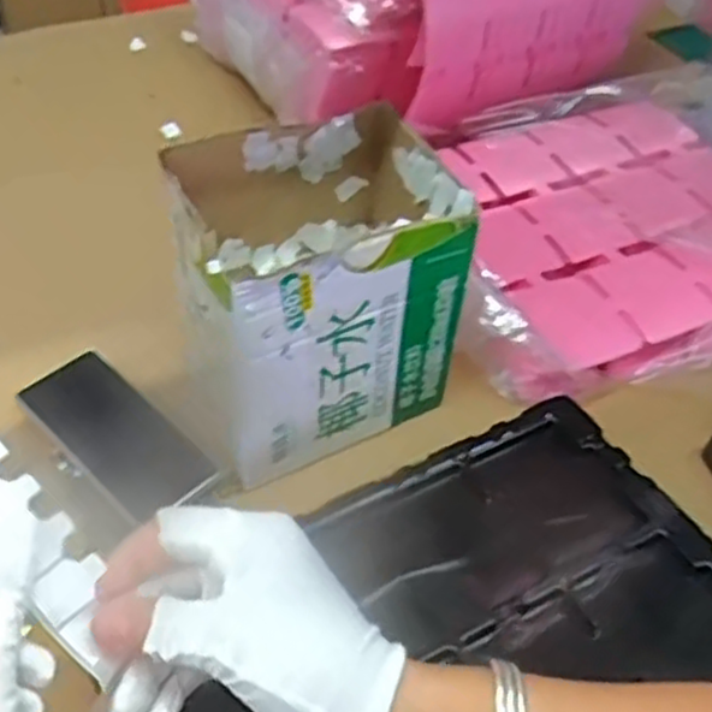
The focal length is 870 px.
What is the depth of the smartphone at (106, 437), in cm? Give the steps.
Opposite edges: (67, 362), (204, 501)
Real span parallel to the image plane ≈ 15.1 cm
Apparent span = sqrt((204 - 67)^2 + (501 - 362)^2) = 195 px
Distance from the camera = focal length * real span / apparent span = 870 * 15.1 / 195 = 67.4 cm
